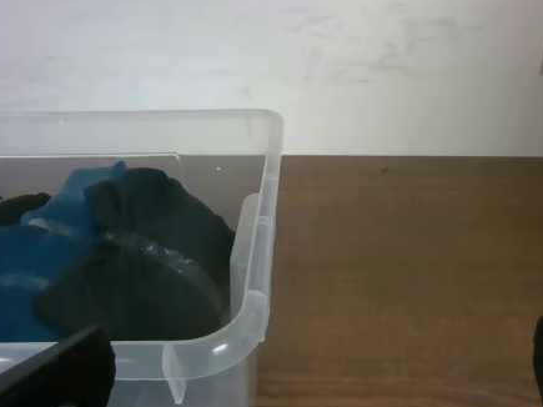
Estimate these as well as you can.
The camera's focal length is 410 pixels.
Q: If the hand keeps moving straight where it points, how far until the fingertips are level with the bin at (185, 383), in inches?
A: 1.4 in
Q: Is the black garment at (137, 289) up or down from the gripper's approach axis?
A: Down
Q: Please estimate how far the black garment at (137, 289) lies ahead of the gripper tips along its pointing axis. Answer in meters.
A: 0.131 m
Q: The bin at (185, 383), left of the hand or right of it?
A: Left
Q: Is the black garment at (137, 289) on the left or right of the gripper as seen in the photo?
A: Left
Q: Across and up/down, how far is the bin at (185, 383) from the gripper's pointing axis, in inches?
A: Left by 1.7 in, down by 2.1 in
